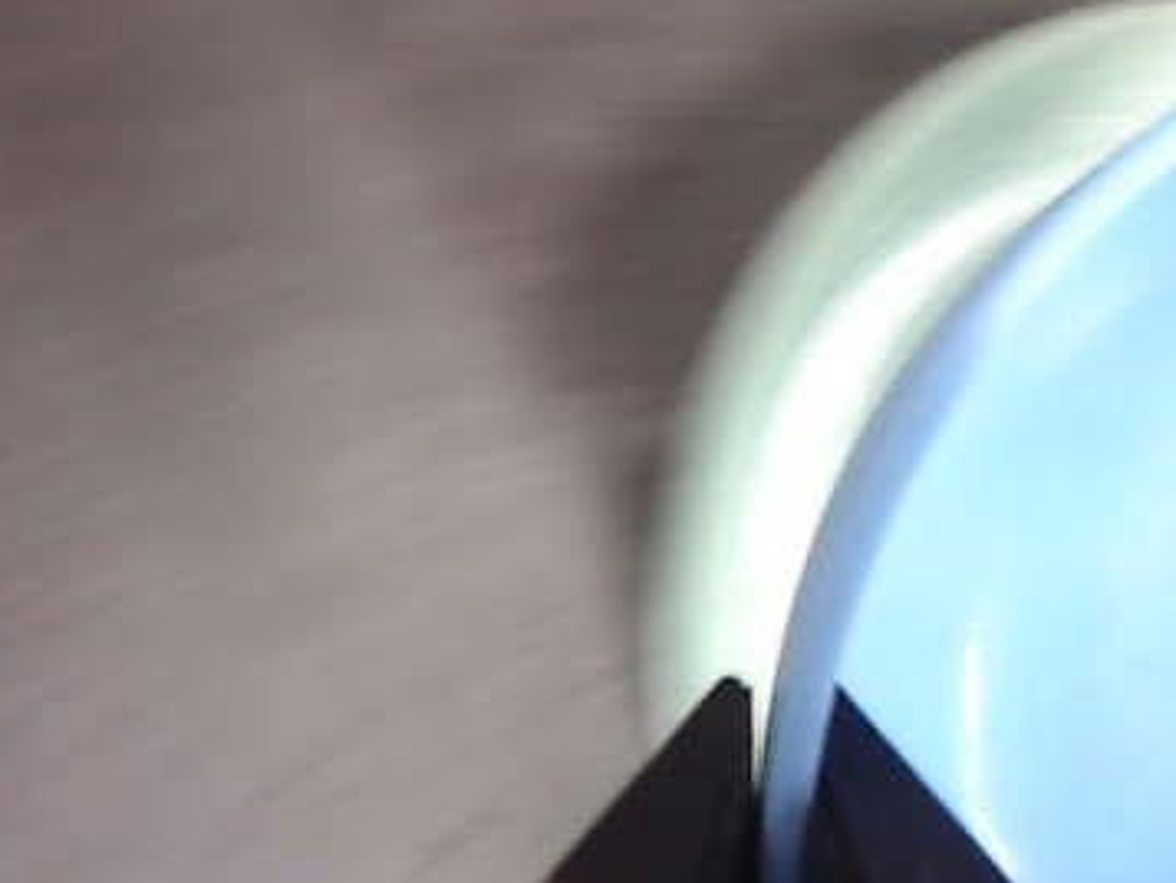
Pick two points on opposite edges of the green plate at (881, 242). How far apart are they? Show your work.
True span ≈ 13.6 cm
Edge pixels: (645, 625), (1143, 2)
Span in pixels = √((1143 − 645)² + (625 − 2)²) = 798 px
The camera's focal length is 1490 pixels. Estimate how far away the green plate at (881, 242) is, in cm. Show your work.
Depth = focal length × true span / span in pixels = 1490 × 13.6 / 798 = 25.4 cm
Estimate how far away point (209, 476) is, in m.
0.230
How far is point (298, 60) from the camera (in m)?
0.236
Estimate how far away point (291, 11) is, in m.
0.236
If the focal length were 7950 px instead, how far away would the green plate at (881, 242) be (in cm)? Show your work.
Depth = focal length × true span / span in pixels = 7950 × 13.6 / 798 = 135.5 cm
